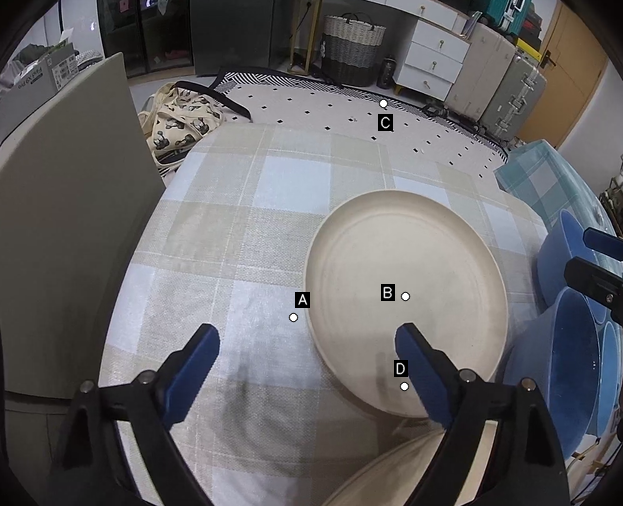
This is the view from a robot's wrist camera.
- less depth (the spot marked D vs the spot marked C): The spot marked D
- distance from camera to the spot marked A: 6.9 in
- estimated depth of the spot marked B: 7.6 in
